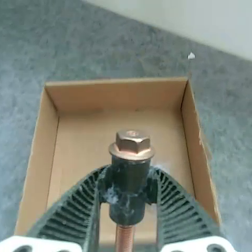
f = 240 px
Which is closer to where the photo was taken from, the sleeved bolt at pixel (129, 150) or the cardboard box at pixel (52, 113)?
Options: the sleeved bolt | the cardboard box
the sleeved bolt

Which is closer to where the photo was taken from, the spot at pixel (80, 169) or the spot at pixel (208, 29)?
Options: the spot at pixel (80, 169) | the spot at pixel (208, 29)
the spot at pixel (80, 169)

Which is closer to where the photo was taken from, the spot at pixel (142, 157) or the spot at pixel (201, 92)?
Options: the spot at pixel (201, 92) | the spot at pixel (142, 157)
the spot at pixel (142, 157)

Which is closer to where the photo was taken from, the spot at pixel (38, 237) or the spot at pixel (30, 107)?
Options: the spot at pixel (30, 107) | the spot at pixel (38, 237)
the spot at pixel (38, 237)

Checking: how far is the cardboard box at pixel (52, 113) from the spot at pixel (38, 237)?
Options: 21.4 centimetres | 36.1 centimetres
21.4 centimetres

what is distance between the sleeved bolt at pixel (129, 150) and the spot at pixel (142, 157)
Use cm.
0.6 centimetres.

